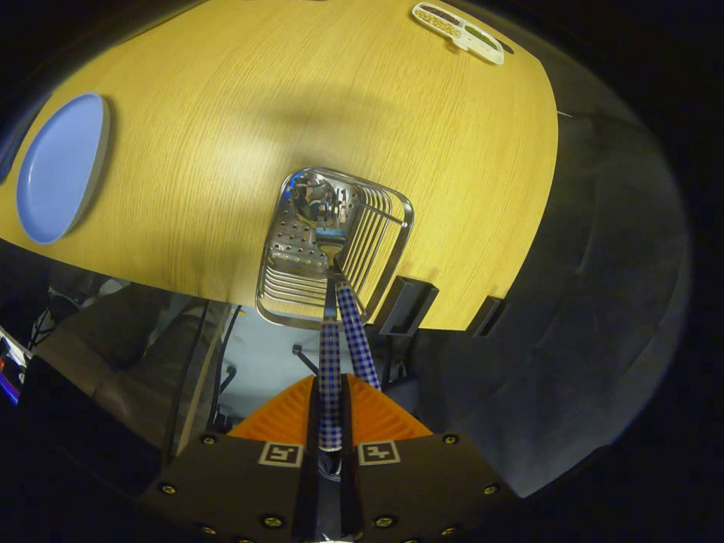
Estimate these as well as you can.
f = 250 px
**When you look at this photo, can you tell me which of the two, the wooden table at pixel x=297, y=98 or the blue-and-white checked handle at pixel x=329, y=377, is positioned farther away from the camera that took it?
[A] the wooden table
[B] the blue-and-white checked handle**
A

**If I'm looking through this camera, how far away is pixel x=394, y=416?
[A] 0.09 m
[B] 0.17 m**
A

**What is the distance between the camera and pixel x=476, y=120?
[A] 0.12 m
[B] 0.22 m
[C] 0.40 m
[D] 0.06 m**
B

